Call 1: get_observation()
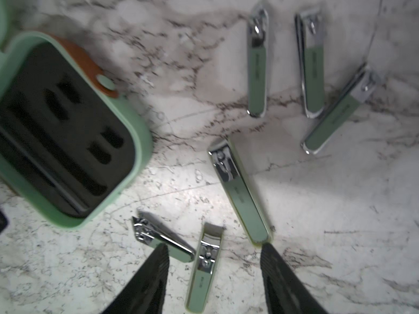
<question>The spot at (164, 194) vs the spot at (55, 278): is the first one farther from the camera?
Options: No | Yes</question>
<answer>No</answer>
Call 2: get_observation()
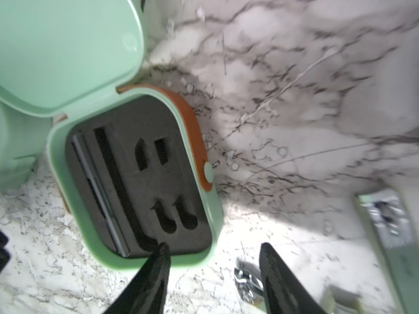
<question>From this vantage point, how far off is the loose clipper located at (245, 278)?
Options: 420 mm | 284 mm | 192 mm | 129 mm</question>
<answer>129 mm</answer>
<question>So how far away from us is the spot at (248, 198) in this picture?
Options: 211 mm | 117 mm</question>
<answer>117 mm</answer>
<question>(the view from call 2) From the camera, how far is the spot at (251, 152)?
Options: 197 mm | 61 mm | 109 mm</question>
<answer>109 mm</answer>
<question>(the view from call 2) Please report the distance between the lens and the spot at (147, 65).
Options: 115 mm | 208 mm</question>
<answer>115 mm</answer>
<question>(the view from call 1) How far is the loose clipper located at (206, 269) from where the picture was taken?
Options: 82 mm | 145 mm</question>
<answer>145 mm</answer>
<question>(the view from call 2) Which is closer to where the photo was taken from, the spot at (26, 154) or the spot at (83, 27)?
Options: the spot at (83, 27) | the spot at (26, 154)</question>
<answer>the spot at (83, 27)</answer>
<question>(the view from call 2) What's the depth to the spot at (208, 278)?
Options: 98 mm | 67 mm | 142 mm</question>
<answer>142 mm</answer>
